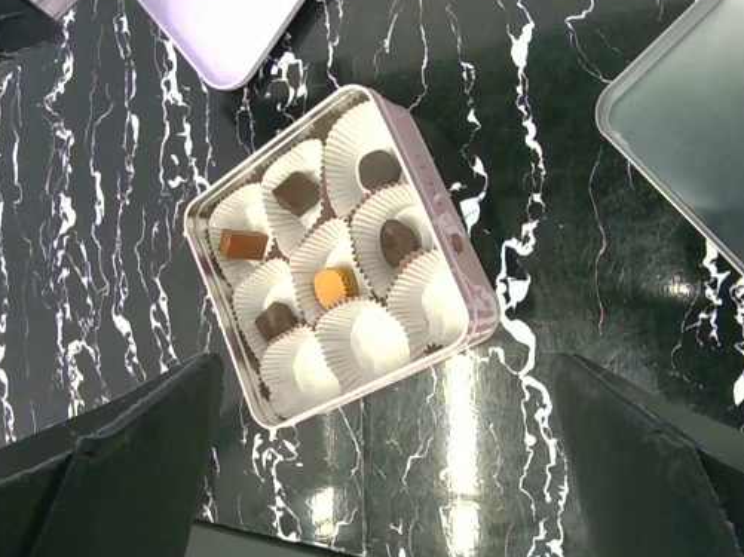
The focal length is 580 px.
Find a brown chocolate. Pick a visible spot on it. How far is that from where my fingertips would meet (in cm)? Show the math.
Where the fingertips would meet: pixel (385, 367), depth ≈ 14.9 cm
Brown chocolate: pixel (299, 195), depth ≈ 43.3 cm
Forward = object depth - fingertip depth = 43.3 - 14.9 = 28.4 cm
Right of the fingertips ≈ -6.7 cm
Down from the fingertips ≈ -9.1 cm
Distance = √(forward² + right² + down²) = √(28.4² + (-6.7)² + (-9.1)²) = 30.6 cm
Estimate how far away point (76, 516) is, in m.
0.082
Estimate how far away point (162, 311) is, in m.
0.535
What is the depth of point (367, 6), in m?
0.427
